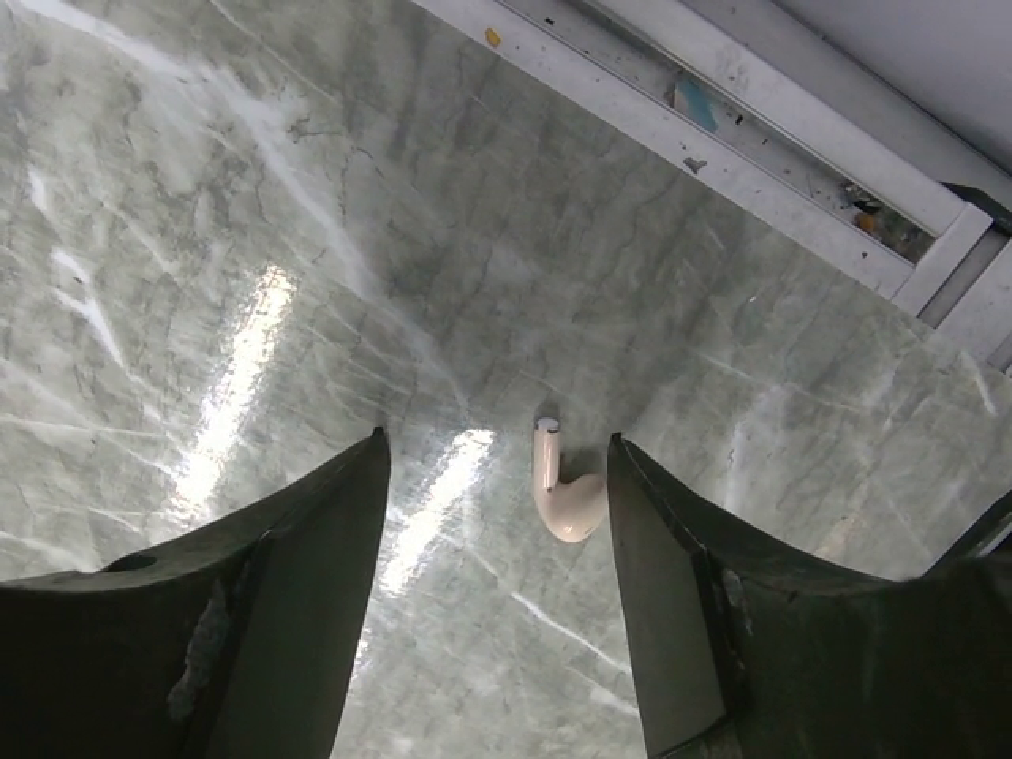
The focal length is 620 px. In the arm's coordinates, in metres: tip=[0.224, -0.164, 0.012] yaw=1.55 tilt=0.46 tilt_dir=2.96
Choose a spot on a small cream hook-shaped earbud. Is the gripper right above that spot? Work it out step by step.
Small cream hook-shaped earbud: pixel (571, 506)
Spot straight below the gripper: (494, 442)
Offset right in the picture ~ 0.019 m
Offset up in the picture ~ -0.018 m
Picture right, in the arm's axes = (cos(yaw), sin(yaw)) = (cos(1.55), sin(1.55)) = (0.021, 1.000)
Picture up, in the arm's axes = (-sin(yaw), cos(yaw)) = (-1.000, 0.021)
Move = offset right * picture right + offset up * picture up = 0.019 * (0.021, 1.000) + (-0.018) * (-1.000, 0.021) = (0.018, 0.019) m
Goal = tip + move = (0.224, -0.164) + (0.018, 0.019) = (0.242, -0.145) m
Distance to move = sqrt(0.018**2 + 0.019**2) = 0.026 m
Lined up (within 0.02 m)? 0.026 >= 0.02, so no
